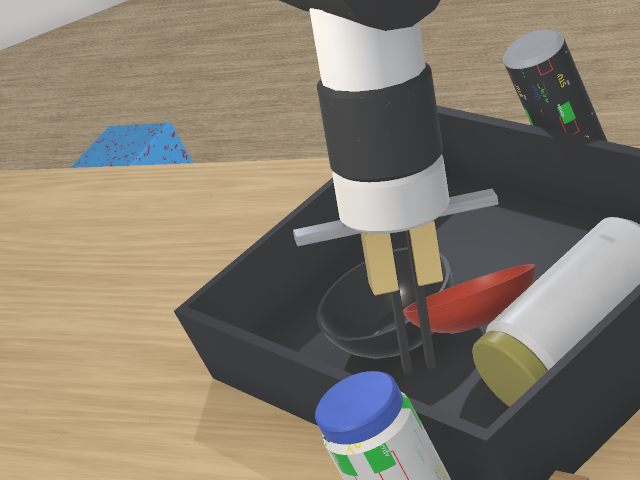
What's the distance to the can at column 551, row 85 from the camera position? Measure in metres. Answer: 1.59
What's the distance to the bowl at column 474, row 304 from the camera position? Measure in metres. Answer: 1.42
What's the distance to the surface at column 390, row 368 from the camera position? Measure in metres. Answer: 1.55
